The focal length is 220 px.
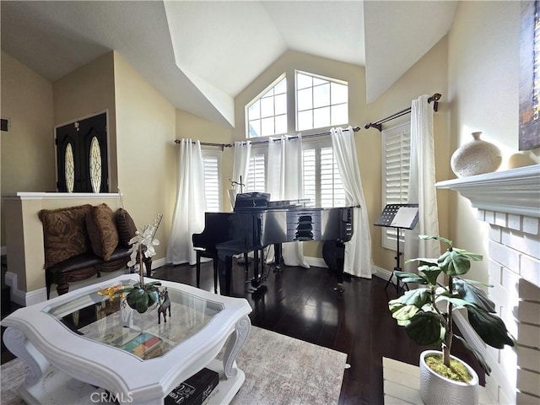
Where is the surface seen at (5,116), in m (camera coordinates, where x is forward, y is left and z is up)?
(3.52, 4.21, 1.36)

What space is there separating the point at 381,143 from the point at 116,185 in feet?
12.6

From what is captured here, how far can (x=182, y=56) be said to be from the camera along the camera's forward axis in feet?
10.2

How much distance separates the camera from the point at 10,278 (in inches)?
96.4

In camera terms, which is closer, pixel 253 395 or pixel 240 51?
pixel 253 395

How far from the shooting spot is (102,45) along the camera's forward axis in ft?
9.98

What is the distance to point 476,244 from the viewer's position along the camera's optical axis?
1.74 meters

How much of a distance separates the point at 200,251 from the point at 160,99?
280 cm

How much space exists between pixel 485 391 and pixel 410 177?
186 centimetres

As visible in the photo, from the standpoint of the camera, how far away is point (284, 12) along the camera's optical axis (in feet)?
9.36

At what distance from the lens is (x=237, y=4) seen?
9.07ft

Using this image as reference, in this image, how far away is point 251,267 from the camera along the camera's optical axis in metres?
3.62

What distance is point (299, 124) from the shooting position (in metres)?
3.81

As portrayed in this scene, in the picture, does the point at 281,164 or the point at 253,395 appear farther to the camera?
the point at 281,164

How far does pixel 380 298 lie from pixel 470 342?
0.86 meters

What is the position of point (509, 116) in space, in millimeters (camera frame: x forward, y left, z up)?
(1339, -1448, 519)

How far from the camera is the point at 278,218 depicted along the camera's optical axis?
8.23 feet

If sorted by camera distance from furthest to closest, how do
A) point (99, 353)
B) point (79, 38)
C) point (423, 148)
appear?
point (79, 38) > point (423, 148) > point (99, 353)

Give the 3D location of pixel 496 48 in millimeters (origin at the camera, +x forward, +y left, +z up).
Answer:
(1452, -1488, 1011)

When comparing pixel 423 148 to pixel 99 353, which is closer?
pixel 99 353

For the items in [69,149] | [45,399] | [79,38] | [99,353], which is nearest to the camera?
[99,353]

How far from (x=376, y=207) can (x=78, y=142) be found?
4852 mm

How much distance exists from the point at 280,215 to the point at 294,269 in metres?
1.40
